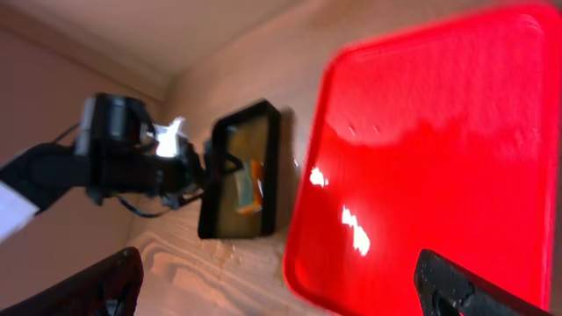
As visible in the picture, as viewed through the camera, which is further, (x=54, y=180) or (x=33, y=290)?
(x=33, y=290)

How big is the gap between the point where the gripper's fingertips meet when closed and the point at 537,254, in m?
0.303

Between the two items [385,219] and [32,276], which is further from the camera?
[32,276]

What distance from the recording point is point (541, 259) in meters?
0.263

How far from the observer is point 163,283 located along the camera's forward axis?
0.671 meters

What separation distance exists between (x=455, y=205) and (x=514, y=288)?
9.0 centimetres

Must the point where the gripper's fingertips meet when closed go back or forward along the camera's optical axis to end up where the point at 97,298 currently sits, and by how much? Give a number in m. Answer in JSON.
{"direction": "back", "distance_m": 0.022}

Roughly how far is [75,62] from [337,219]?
892 mm

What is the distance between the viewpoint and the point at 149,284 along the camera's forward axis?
0.712 m

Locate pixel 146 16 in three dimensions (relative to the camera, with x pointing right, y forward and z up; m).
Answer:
(-0.354, 0.756, 0.377)

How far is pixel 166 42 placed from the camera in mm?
858

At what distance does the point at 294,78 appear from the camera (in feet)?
1.894

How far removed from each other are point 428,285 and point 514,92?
1.100 feet

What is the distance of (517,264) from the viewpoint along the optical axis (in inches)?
10.71

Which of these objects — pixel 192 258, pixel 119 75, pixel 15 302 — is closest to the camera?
pixel 192 258

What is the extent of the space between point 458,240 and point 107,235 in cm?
93.2

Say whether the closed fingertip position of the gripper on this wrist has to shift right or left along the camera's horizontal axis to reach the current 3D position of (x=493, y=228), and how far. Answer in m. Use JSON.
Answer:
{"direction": "right", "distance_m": 0.223}

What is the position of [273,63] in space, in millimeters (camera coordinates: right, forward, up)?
(-11, 640, 210)

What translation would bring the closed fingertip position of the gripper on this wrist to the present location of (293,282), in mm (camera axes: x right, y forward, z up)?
(23, 336, -155)

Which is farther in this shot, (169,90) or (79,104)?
(169,90)

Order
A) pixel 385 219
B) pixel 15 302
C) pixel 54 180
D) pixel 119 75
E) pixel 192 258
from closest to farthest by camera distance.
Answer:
1. pixel 54 180
2. pixel 385 219
3. pixel 192 258
4. pixel 15 302
5. pixel 119 75

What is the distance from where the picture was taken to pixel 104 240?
0.868m

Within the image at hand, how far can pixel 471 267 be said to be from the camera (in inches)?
11.61

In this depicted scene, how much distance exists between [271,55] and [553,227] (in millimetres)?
563

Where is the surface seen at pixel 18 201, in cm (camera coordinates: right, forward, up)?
(-25.9, 28.0, -4.4)

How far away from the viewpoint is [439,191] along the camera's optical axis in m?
0.337
